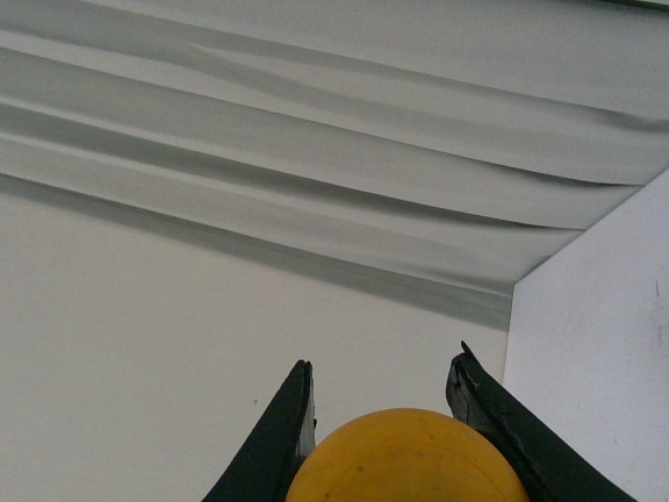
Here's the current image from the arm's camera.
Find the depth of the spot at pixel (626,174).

0.51 m.

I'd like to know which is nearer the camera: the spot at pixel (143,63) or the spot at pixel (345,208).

The spot at pixel (143,63).

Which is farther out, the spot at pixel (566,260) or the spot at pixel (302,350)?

The spot at pixel (302,350).

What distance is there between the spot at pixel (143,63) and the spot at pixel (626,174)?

0.53 m.

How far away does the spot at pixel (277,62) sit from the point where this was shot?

0.44 m.

